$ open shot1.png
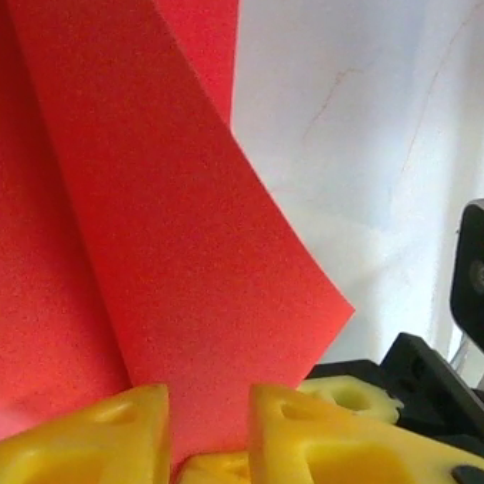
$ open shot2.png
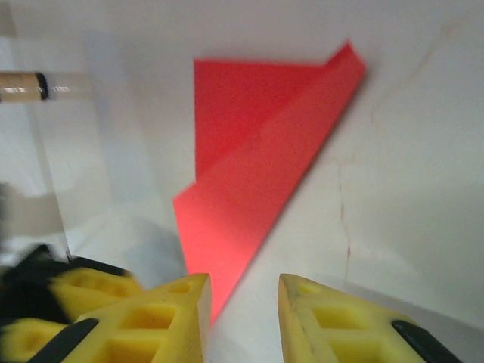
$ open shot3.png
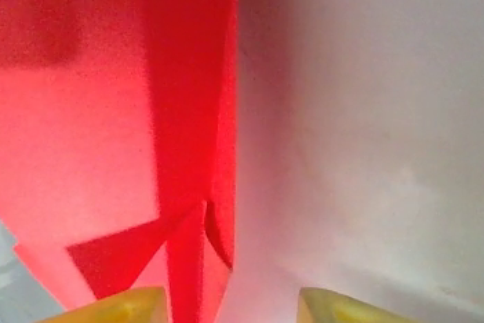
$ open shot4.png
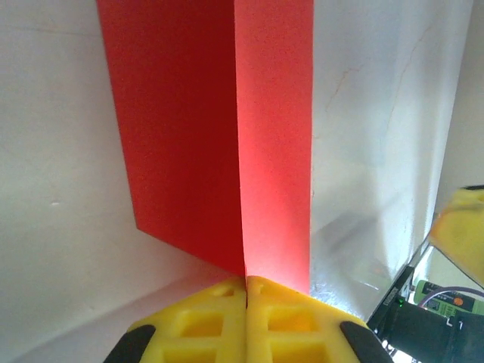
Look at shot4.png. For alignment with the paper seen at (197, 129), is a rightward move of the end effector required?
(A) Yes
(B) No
(B)
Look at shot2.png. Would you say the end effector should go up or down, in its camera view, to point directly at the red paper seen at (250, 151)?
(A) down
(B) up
(B)
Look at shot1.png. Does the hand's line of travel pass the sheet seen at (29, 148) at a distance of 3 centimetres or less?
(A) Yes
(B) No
(B)
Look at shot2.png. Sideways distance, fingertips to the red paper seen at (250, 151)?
0.2 centimetres to the right
